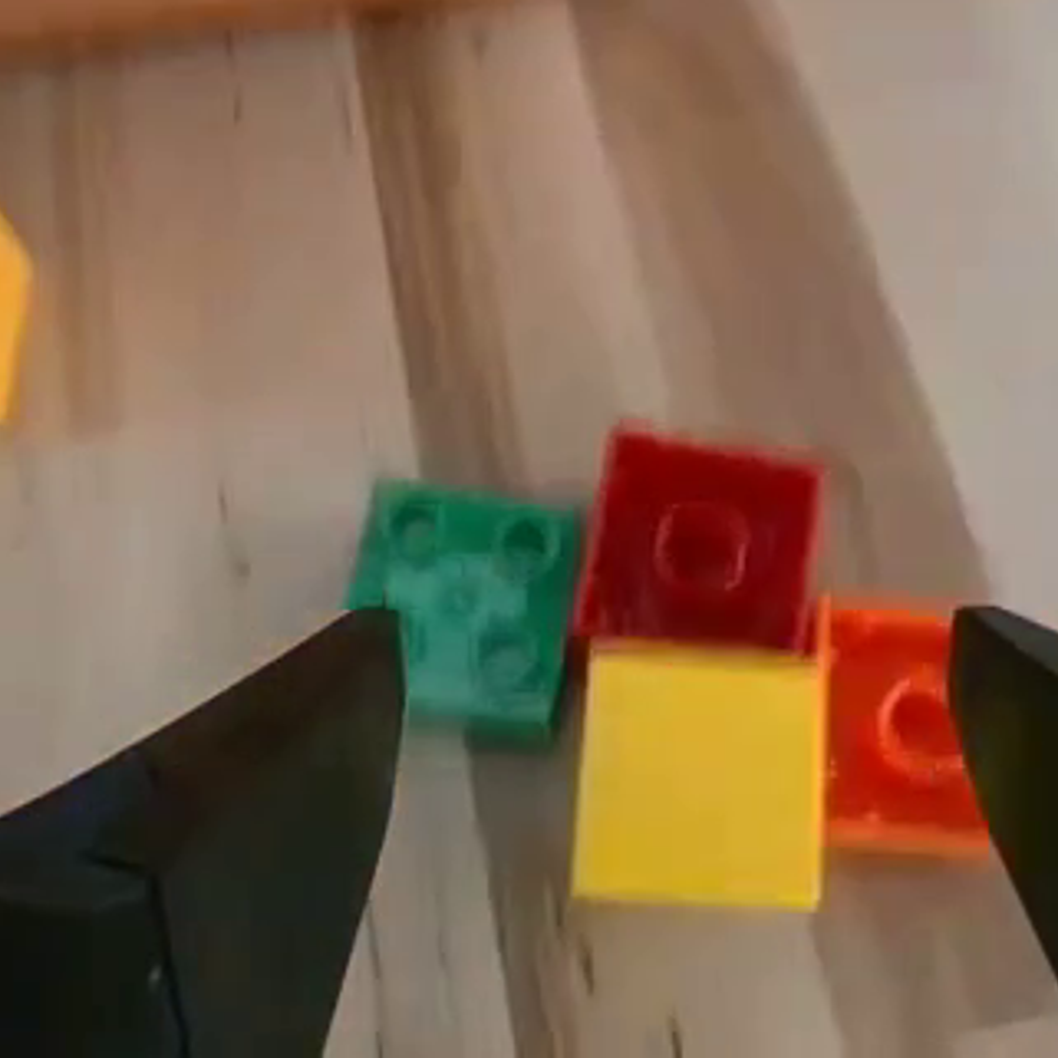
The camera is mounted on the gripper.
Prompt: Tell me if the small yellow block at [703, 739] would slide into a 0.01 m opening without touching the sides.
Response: no

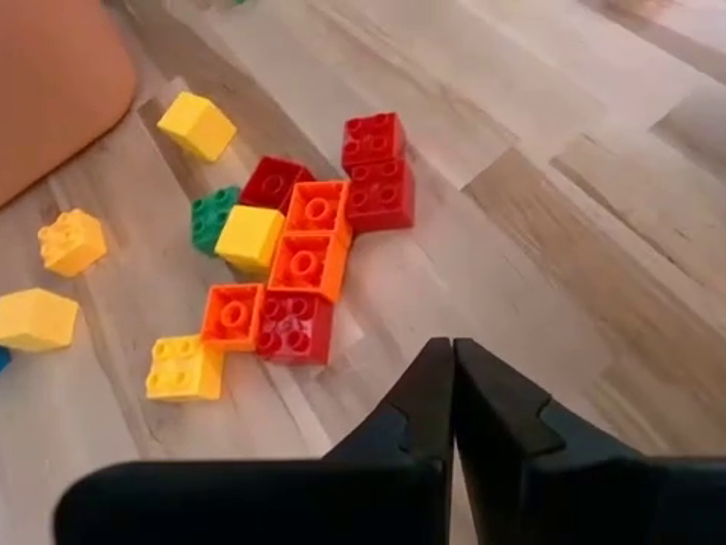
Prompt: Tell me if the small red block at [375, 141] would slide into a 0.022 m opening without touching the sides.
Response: no

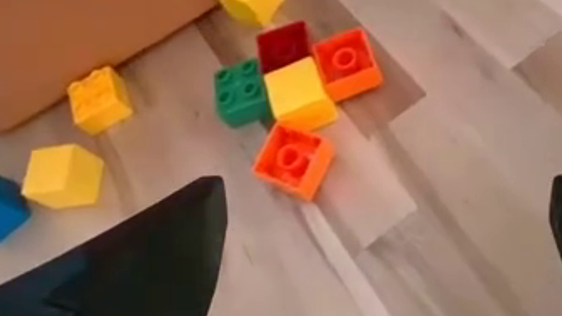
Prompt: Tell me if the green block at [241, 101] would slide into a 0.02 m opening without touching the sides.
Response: no

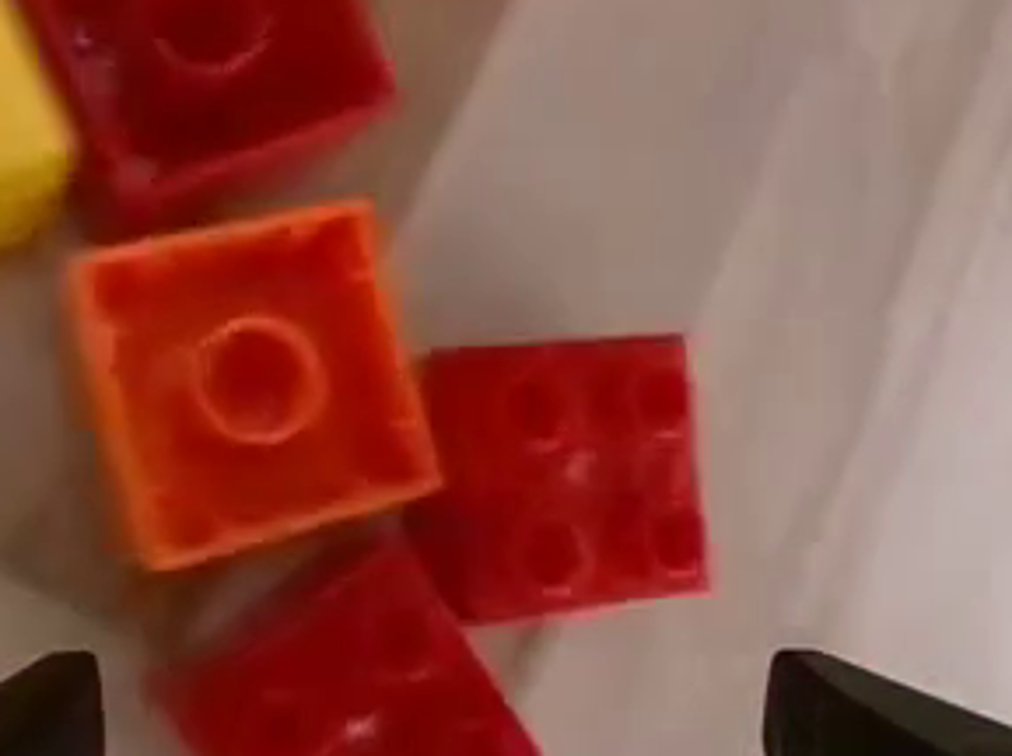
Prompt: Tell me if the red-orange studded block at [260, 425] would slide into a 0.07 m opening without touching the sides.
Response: yes

